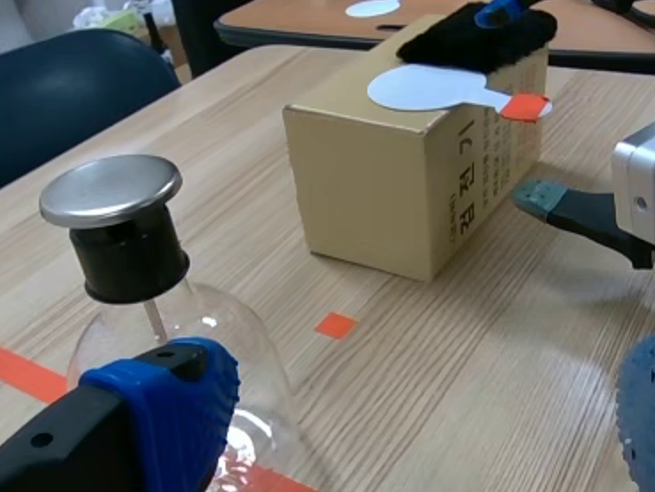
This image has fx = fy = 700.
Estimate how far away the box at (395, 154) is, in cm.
43.8
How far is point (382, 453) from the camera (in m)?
0.337
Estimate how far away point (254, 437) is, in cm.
30.7
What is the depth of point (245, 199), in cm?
54.5
